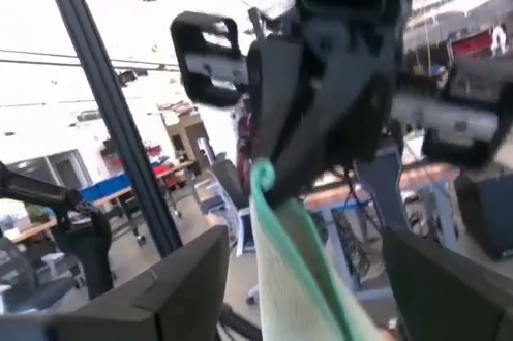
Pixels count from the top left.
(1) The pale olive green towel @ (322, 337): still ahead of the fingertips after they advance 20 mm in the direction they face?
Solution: No.
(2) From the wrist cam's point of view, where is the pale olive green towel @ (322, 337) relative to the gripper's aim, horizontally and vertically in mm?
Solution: Shift 6 mm to the right and 50 mm down.
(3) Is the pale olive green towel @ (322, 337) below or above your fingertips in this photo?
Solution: The pale olive green towel @ (322, 337) appears below the fingertips in the photo.
